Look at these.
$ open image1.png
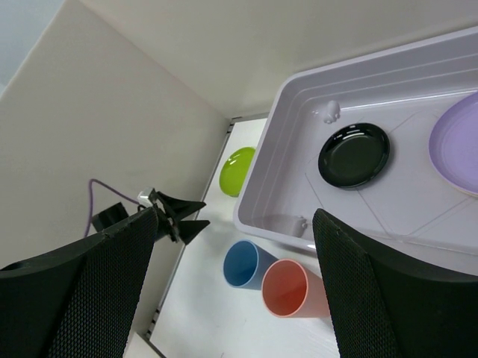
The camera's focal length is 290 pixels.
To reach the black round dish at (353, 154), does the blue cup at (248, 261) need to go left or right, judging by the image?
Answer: Right
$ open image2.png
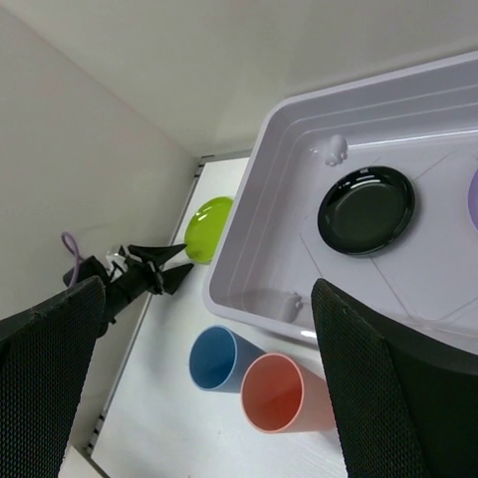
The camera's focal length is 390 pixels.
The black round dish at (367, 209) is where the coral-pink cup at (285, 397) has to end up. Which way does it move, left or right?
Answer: Right
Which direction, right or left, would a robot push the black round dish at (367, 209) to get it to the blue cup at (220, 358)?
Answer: Left
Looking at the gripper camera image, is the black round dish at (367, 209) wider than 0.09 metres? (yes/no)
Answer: Yes
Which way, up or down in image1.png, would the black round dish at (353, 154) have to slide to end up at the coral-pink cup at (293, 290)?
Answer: Down
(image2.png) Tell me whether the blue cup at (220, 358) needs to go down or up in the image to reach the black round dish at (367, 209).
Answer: Up
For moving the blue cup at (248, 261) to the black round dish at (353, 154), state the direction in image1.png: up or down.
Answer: Up
